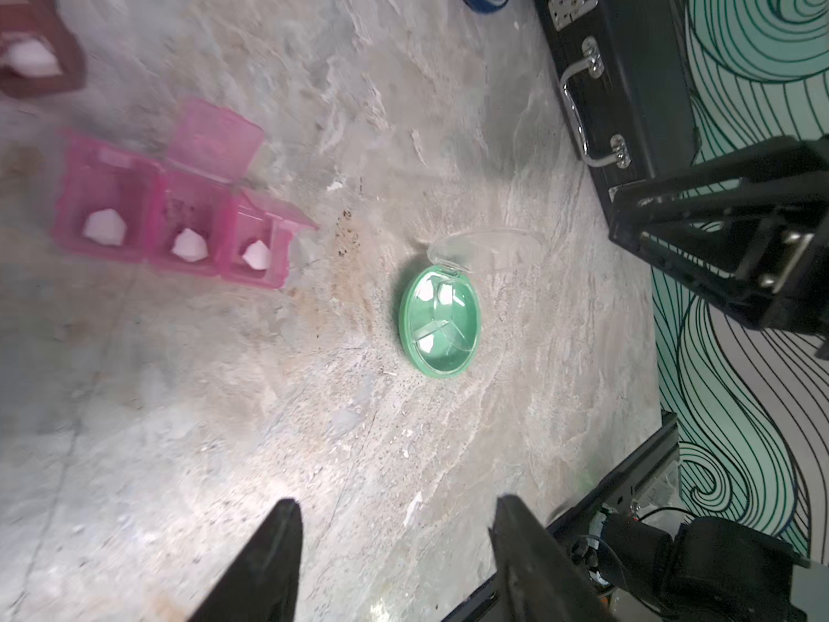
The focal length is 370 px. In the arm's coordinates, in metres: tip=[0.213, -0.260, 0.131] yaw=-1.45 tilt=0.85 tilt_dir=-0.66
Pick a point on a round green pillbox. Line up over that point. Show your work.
Round green pillbox: pixel (439, 321)
Where the gripper would land: (251, 421)
Offset right in the image ≈ 0.118 m
Offset up in the image ≈ 0.050 m
Image right, in the arm's axes = (cos(yaw), sin(yaw)) = (cos(-1.45), sin(-1.45)) = (0.121, -0.993)
Image up, in the arm's axes = (-sin(yaw), cos(yaw)) = (0.993, 0.121)
Move = offset right * image right + offset up * image up = 0.118 * (0.121, -0.993) + 0.050 * (0.993, 0.121) = (0.064, -0.111) m
New position = tip + move = (0.213, -0.260) + (0.064, -0.111) = (0.277, -0.371) m
Distance to move = sqrt(0.064^2 + (-0.111)^2) = 0.128 m
Lined up before moving (within 0.02 m)? 0.128 >= 0.02, so no
